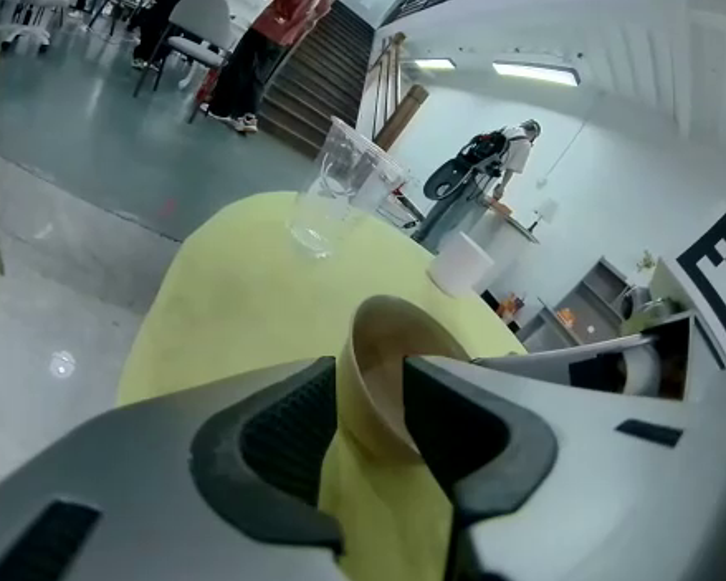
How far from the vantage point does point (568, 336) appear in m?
1.521

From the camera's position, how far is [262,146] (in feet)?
5.758

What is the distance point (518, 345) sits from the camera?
488mm

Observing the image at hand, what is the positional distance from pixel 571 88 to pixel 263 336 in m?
3.595

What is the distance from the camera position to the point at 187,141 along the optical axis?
44.52 inches

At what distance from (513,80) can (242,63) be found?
10.779 ft

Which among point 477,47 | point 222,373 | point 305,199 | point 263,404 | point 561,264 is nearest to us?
point 263,404

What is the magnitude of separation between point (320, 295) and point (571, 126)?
314.9cm

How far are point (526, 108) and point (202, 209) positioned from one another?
342.6 centimetres

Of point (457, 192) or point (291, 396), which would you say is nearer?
point (291, 396)

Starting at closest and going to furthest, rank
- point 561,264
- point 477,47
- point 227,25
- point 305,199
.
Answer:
point 305,199 → point 227,25 → point 561,264 → point 477,47

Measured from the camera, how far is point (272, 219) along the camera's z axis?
239 millimetres

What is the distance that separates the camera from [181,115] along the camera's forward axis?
48.40 inches

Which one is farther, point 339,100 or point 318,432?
point 339,100

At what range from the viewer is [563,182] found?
6.111 feet

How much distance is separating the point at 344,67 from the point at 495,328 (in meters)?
4.149

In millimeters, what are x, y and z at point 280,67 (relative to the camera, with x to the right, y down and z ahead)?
(-980, -2468, 2052)

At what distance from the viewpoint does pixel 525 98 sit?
7.023 ft

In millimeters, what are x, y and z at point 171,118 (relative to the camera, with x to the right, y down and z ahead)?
(-1262, -1036, 1133)

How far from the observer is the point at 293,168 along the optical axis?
1868 mm

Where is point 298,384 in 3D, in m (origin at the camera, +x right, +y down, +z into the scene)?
(-0.021, 0.031, 0.081)

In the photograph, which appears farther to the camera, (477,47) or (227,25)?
(477,47)

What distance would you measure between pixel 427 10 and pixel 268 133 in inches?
128.23
